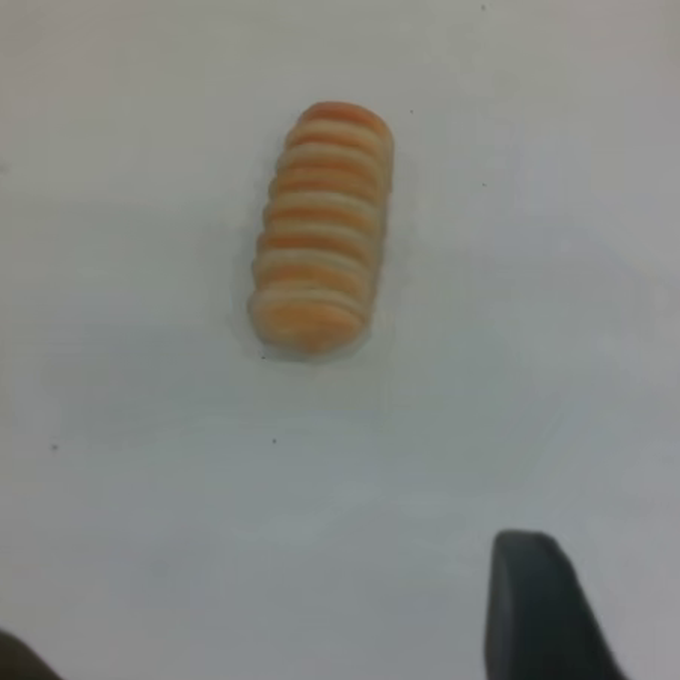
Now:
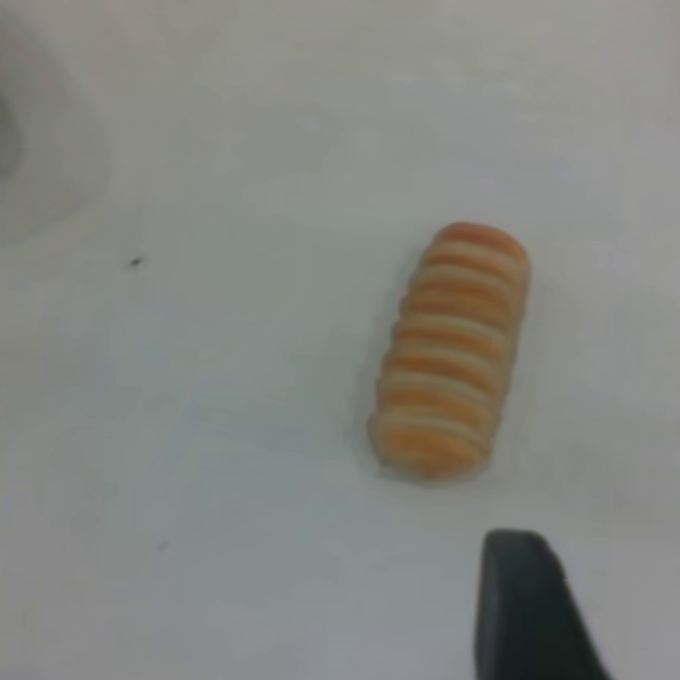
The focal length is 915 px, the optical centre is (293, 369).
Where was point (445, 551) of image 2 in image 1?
[335, 420]
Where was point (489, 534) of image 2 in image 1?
[375, 399]
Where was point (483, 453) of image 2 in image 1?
[362, 321]
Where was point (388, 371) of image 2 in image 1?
[263, 251]
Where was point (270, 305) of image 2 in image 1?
[140, 201]
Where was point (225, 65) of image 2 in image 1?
out of view
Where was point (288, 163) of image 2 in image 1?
[145, 58]
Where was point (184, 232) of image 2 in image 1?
[43, 135]
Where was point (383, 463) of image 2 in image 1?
[268, 343]
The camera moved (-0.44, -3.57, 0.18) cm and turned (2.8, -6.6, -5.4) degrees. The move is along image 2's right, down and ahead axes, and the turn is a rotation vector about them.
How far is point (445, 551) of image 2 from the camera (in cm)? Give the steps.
In image 1: (335, 420)
Lens distortion: small
Without the rotation = (335, 420) rotated by (-2.8, 6.6, 5.4) degrees = (435, 475)
Disparity in y = 475 - 551 = -76 px
Pixels from centre = 475 - 369 = 106 px
Depth = (focal length * move down - pixels from centre * move ahead) / disparity = (915 * (-3.57) - 106 * 0.18) / (-76) = (-3266.55 - 19.08) / (-76) = -3285.63 / (-76) = 43.2 cm
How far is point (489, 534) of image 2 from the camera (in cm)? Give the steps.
In image 1: (375, 399)
Lens distortion: small
Without the rotation = (375, 399) rotated by (-2.8, 6.6, 5.4) degrees = (478, 458)
Disparity in y = 458 - 534 = -76 px
Pixels from centre = 458 - 369 = 89 px
Depth = (focal length * move down - pixels from centre * move ahead) / disparity = (915 * (-3.57) - 89 * 0.18) / (-76) = (-3266.55 - 16.02) / (-76) = -3282.57 / (-76) = 43.2 cm
